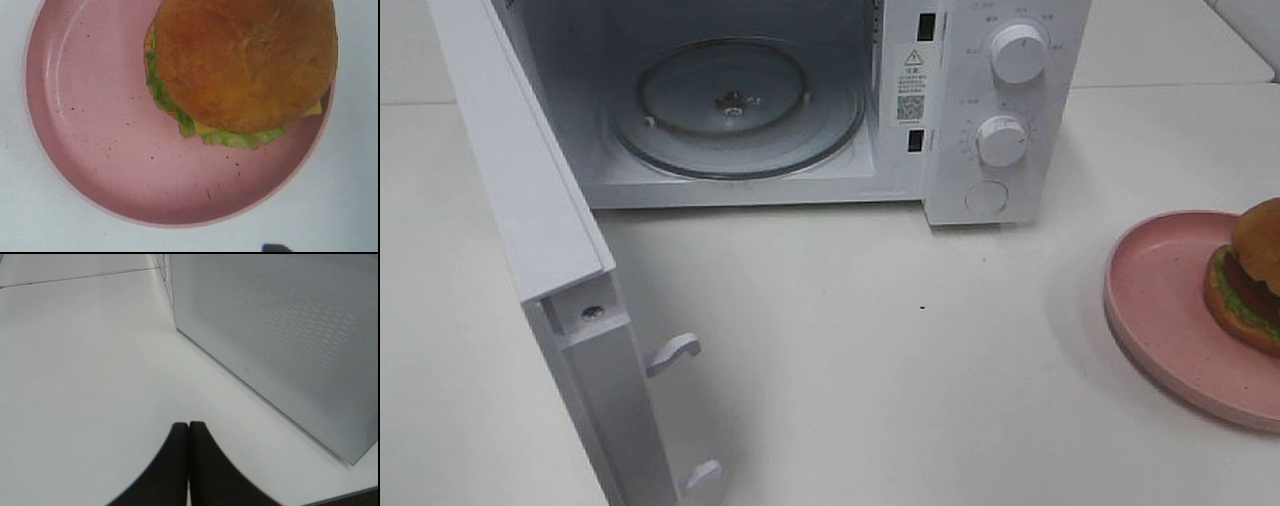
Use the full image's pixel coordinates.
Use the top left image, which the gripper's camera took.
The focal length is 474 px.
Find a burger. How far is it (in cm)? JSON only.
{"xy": [241, 45], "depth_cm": 24.4}
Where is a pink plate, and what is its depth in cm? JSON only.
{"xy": [94, 123], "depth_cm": 35.1}
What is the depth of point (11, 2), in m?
0.349
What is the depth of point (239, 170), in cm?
35.0
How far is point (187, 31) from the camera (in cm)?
25.8
